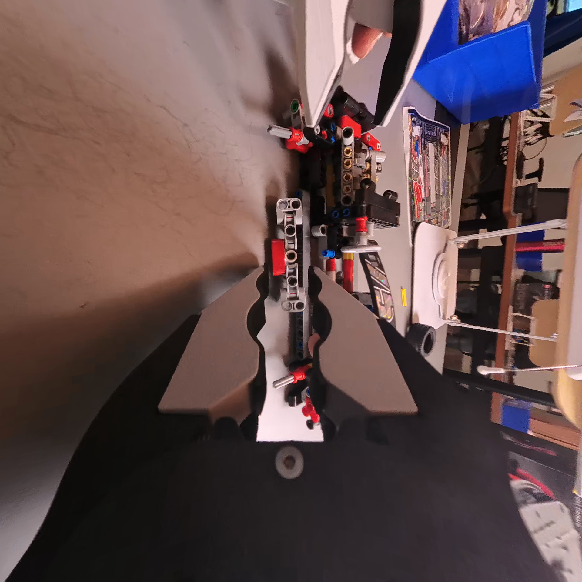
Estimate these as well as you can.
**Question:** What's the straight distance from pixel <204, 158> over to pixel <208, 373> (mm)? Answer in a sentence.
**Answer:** I get 111 mm.

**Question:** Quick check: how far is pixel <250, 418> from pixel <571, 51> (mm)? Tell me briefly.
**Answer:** approx 5741 mm

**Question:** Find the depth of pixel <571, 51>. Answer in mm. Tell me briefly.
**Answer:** Around 3182 mm.

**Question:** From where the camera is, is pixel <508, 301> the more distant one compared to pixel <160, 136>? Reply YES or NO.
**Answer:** YES

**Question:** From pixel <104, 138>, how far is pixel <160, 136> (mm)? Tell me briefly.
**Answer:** Best guess: 23 mm.

